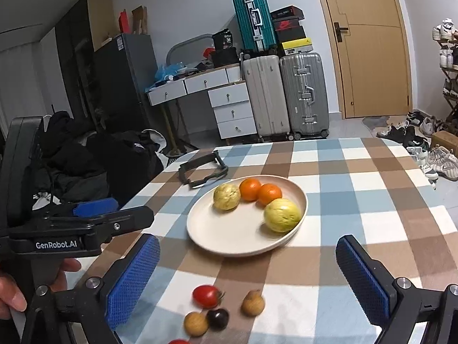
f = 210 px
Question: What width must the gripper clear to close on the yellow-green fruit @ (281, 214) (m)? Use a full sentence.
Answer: The estimated width of the yellow-green fruit @ (281, 214) is 0.053m.

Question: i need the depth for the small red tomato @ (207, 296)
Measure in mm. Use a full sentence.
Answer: The range from the camera to the small red tomato @ (207, 296) is 227mm.

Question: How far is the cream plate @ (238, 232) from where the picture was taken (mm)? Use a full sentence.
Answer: The cream plate @ (238, 232) has a depth from the camera of 350mm.

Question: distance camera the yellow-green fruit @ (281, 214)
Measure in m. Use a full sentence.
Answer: The yellow-green fruit @ (281, 214) appears at a camera distance of 0.304m.

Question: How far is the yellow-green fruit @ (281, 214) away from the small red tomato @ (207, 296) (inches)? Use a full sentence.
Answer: A straight line from the yellow-green fruit @ (281, 214) to the small red tomato @ (207, 296) would be 6.0in long.

